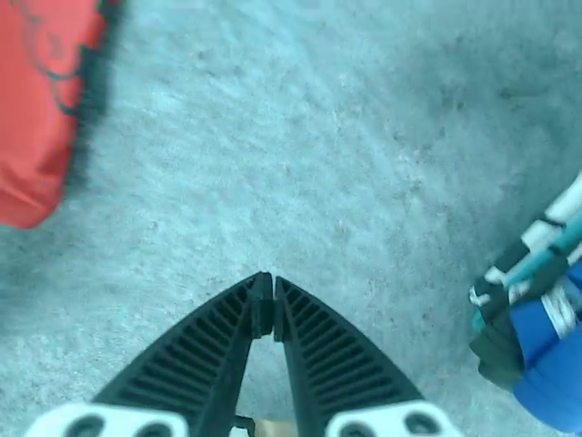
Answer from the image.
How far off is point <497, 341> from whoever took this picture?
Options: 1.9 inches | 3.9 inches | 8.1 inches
8.1 inches
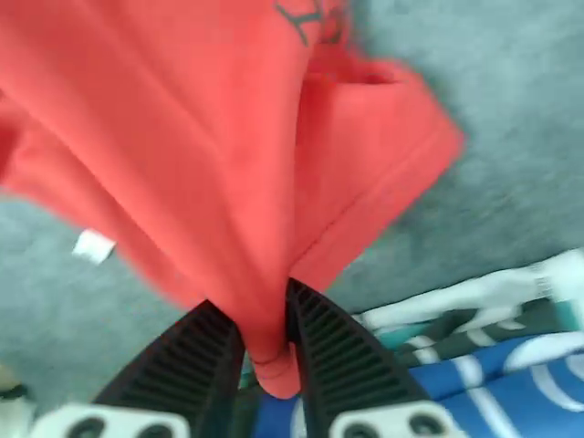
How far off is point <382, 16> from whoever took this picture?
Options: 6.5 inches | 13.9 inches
6.5 inches
